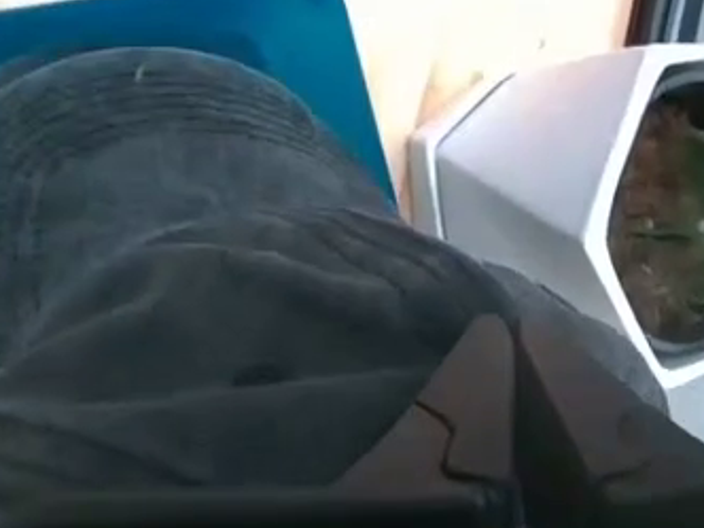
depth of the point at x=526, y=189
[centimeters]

26.0 centimeters

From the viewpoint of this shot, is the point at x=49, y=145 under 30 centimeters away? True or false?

True

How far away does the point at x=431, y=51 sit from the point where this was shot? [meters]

0.352 meters

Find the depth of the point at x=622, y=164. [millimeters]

228 millimeters

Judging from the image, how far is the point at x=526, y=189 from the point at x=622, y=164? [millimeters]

41 millimeters

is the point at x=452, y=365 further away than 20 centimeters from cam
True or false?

False

